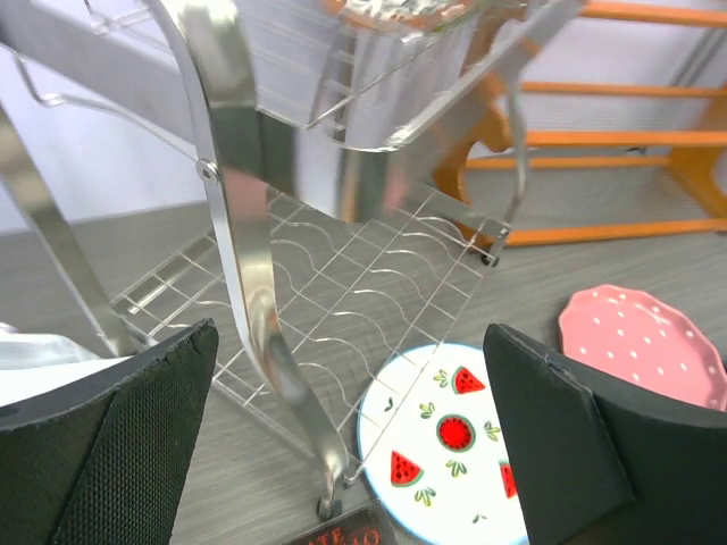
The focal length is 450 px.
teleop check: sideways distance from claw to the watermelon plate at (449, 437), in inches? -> About 3.5 in right, I think.
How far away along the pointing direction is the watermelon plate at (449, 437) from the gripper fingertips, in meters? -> It's 0.078 m.
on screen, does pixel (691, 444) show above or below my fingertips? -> In the picture, pixel (691, 444) is below the fingertips.
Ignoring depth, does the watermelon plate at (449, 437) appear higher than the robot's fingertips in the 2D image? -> No.
